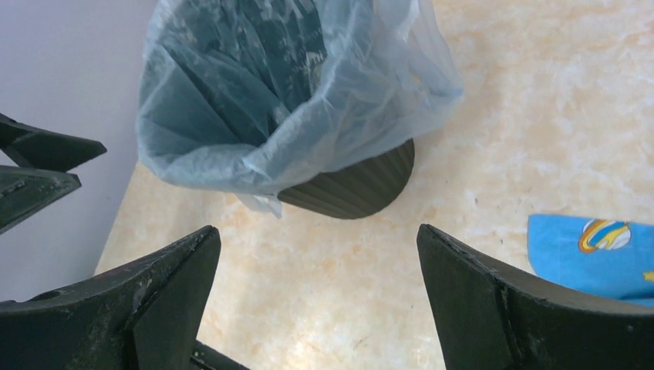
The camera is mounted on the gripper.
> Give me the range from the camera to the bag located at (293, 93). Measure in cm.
44.2 centimetres
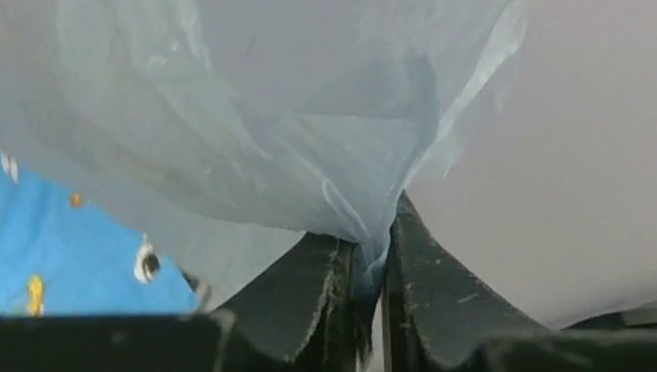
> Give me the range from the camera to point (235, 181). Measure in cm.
15.0 centimetres
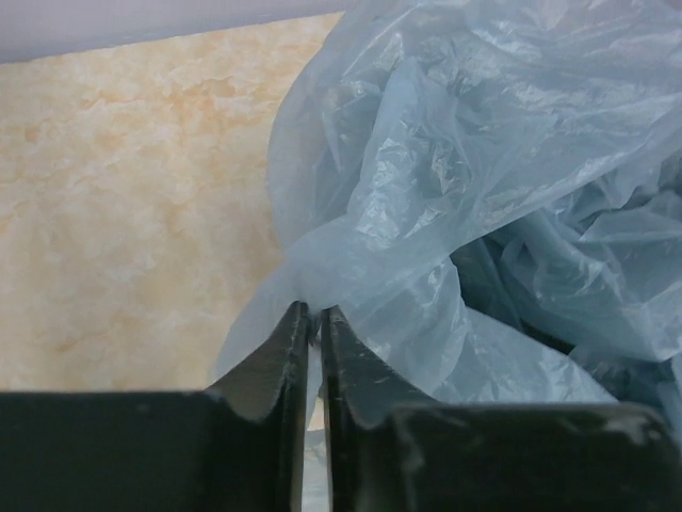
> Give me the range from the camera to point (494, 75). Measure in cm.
19.5 centimetres
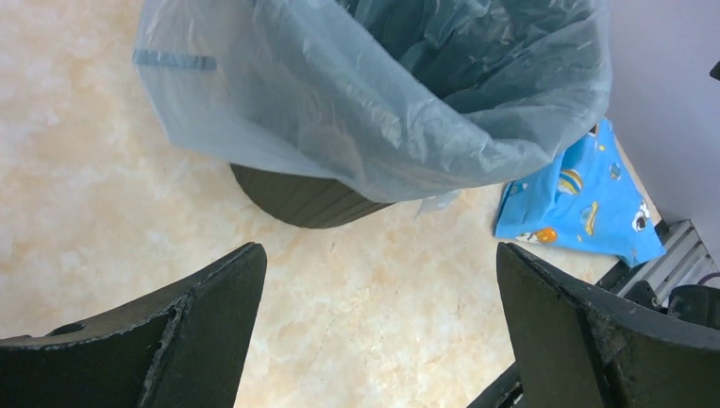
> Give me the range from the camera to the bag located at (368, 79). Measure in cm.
17.6 centimetres
